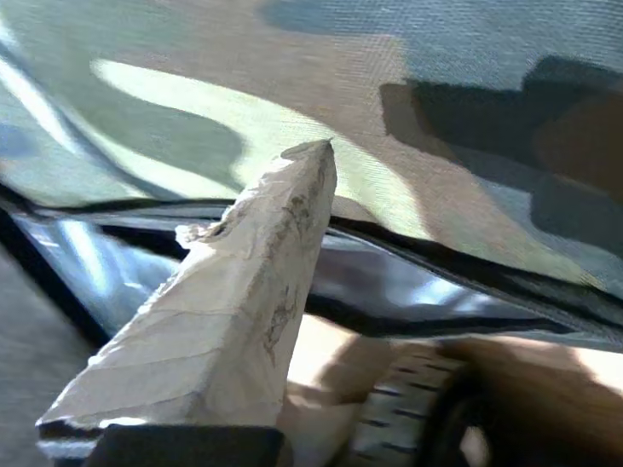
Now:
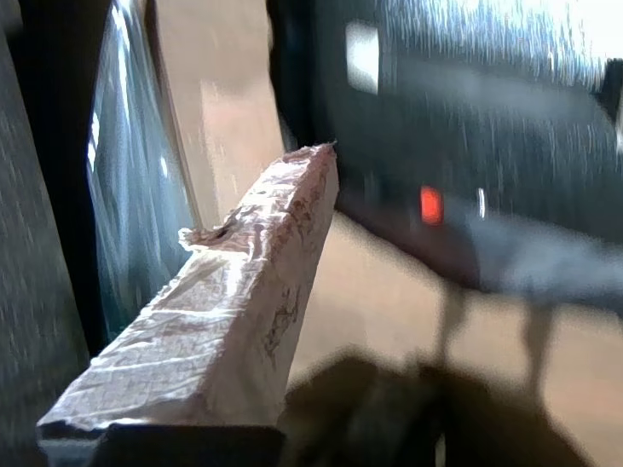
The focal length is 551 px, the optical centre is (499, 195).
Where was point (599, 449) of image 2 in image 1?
out of view
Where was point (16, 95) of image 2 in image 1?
out of view
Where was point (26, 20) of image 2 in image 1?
out of view
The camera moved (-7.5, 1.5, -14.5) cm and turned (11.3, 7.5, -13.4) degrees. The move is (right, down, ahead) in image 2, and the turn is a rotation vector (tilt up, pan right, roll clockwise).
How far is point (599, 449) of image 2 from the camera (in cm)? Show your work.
Match in image 1: out of view, so can't triangulate
Depth by eye: about 56.5 cm
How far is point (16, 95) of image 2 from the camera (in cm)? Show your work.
Match in image 1: out of view, so can't triangulate
Depth by eye: about 55.3 cm
